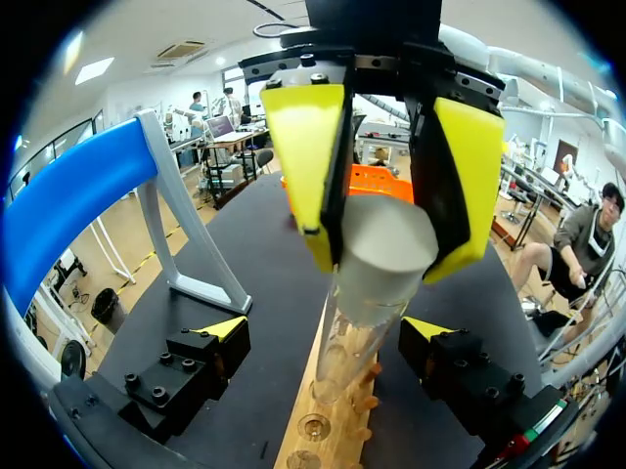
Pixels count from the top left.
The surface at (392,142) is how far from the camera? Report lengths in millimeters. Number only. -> 1422
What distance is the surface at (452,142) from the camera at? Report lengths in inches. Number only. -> 2.6
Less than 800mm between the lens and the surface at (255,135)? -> no
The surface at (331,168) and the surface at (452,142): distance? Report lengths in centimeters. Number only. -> 5.3
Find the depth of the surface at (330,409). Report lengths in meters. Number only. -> 0.158
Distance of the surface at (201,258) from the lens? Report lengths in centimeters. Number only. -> 34.6
